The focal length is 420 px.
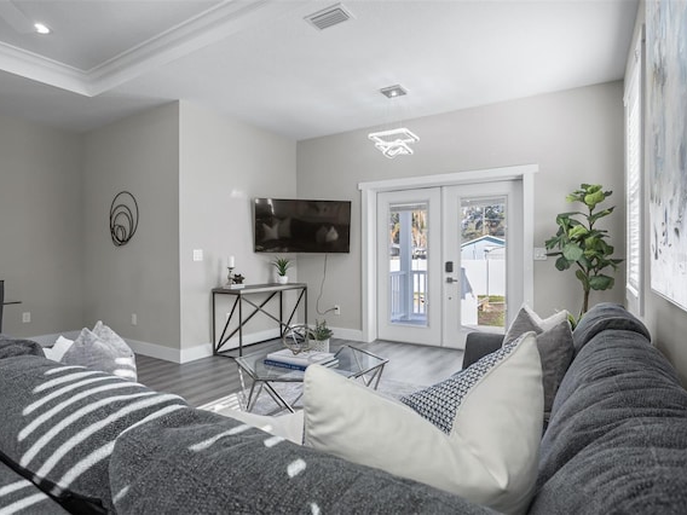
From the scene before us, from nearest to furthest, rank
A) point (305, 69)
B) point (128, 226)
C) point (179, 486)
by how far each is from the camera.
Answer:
point (179, 486) < point (305, 69) < point (128, 226)

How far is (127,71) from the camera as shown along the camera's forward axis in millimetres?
3742

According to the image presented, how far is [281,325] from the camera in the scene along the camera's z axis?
5.51 m

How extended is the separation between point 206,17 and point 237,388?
290 cm

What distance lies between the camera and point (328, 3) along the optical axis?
272cm

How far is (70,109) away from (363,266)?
3768 mm

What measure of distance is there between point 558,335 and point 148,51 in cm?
372

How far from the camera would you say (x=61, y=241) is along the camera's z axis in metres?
5.17

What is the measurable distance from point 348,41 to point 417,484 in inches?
131

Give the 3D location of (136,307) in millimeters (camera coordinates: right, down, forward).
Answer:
(-2386, 578, 4730)

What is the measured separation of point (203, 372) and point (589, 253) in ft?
11.9

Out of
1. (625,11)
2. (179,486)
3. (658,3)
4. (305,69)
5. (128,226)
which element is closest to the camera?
(179,486)

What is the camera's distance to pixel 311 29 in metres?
3.03

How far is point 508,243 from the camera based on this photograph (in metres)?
4.57

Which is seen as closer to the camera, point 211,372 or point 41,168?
point 211,372

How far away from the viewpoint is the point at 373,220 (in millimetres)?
5382

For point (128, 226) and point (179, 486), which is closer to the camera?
point (179, 486)

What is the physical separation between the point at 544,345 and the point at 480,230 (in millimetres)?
3230

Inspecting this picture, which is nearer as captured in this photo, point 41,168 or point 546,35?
point 546,35

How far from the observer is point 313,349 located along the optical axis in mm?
2834

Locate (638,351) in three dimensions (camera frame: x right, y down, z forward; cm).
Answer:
(79, 25, 114)

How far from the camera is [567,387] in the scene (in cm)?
119

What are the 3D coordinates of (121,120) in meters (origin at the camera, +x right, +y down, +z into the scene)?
(-2.63, -1.63, 4.87)
